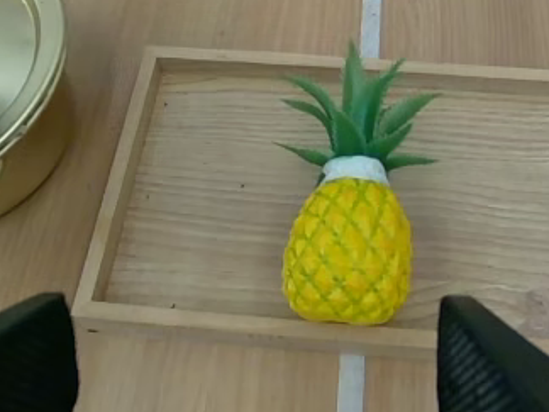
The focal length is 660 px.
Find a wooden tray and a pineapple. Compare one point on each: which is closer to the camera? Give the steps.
Wooden tray: at (515, 214), depth ≈ 34.1 cm
Pineapple: at (349, 244), depth ≈ 27.5 cm
Depths: 27.5 < 34.1
Answer: pineapple
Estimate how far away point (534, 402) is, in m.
0.076
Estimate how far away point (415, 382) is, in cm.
30.9
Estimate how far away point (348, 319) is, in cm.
27.7
